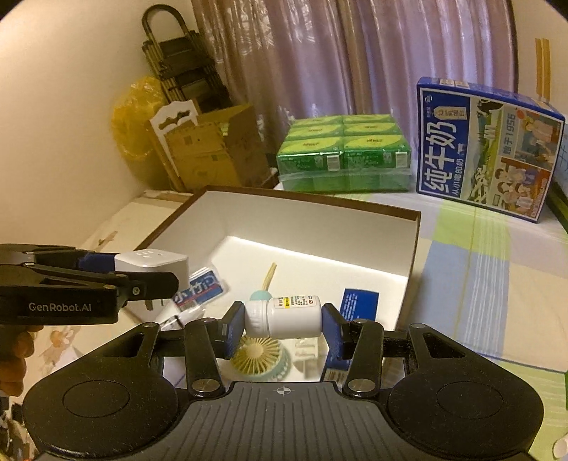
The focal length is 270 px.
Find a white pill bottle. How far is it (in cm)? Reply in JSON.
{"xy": [284, 316], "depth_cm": 13.4}
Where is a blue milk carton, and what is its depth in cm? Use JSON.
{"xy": [486, 153], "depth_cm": 34.0}
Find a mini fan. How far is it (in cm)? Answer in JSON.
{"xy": [256, 355], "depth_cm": 27.8}
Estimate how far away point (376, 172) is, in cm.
47.4
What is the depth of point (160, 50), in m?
1.20
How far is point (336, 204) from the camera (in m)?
0.33
